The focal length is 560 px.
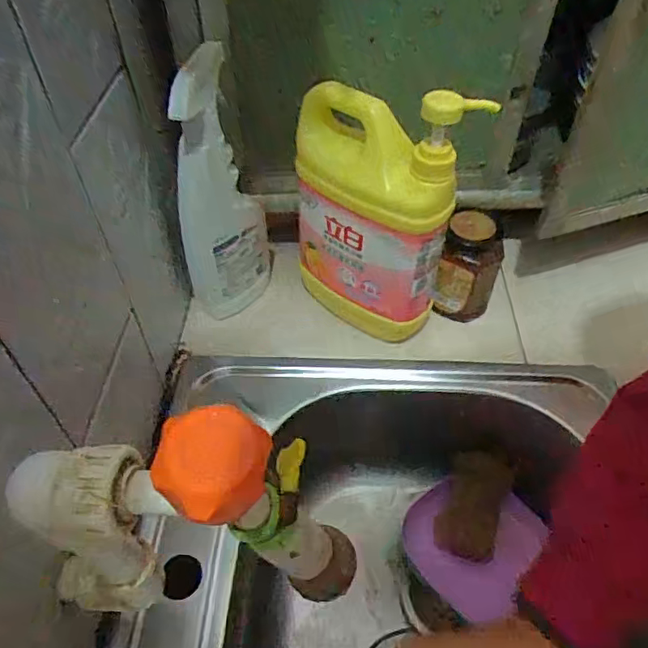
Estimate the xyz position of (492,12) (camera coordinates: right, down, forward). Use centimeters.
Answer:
(14.9, -27.5, 49.1)

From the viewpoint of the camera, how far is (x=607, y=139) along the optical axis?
47.7cm

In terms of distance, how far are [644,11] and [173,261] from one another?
42.0 cm

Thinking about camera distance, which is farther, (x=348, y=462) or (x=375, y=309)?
(x=348, y=462)

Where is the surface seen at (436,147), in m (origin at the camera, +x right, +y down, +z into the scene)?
(0.084, -0.132, 0.415)

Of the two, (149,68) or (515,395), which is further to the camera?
(515,395)

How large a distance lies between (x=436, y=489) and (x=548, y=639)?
0.249m

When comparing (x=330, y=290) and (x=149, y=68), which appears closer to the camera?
(x=149, y=68)

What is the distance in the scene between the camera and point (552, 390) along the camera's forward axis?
0.518 m

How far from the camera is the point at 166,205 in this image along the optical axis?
19.63 inches

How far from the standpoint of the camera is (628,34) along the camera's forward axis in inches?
15.25

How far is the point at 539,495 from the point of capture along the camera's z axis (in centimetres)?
56.1

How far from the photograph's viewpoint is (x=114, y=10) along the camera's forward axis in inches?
16.17

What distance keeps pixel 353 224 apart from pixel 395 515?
305 millimetres

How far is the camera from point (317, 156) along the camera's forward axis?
470 mm

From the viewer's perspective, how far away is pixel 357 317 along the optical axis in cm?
55.4

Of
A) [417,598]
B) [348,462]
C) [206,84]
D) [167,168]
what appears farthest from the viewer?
[348,462]

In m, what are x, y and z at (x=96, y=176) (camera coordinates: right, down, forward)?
(-0.189, -0.122, 0.463)

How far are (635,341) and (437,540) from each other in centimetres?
29.9

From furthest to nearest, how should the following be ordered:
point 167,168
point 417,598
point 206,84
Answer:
point 417,598
point 167,168
point 206,84

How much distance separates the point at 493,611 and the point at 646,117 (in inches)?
18.13

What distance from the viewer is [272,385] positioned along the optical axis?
0.528 metres

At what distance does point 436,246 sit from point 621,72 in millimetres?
185
